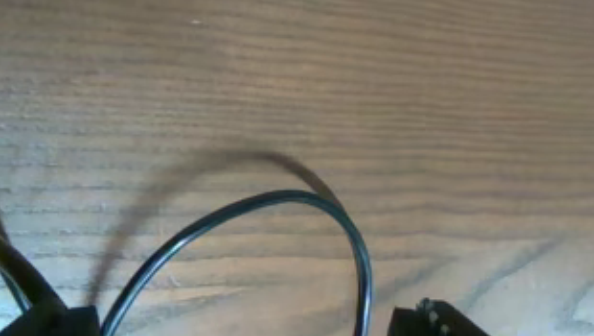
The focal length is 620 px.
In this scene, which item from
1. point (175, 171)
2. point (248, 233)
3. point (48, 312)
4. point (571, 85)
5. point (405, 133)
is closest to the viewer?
point (48, 312)

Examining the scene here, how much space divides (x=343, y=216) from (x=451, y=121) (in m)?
0.069

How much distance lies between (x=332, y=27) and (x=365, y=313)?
12.1 centimetres

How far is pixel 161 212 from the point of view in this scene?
0.698 ft

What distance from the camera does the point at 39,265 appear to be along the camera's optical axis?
19.2cm

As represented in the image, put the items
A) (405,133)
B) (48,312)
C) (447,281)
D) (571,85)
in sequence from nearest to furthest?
(48,312), (405,133), (447,281), (571,85)

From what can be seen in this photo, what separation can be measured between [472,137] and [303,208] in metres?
0.096

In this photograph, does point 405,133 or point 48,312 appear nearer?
point 48,312

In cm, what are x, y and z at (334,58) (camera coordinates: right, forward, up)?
(1.4, 24.2, 4.3)

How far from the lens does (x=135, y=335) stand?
0.216 m

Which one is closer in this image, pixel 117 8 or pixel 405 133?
pixel 117 8

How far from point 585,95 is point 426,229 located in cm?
12.4

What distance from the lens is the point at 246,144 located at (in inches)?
8.93

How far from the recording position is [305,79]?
0.776ft

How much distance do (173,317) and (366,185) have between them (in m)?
0.095

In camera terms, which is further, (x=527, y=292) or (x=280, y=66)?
(x=527, y=292)

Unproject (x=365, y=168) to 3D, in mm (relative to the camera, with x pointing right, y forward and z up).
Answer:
(27, 261, 0)

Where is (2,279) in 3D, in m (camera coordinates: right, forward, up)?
(-0.090, 0.187, -0.034)

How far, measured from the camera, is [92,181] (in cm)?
19.7

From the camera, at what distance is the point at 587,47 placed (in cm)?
33.1

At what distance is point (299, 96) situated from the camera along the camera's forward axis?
236 mm

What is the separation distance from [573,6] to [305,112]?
16.9 centimetres

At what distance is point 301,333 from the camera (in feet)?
0.845
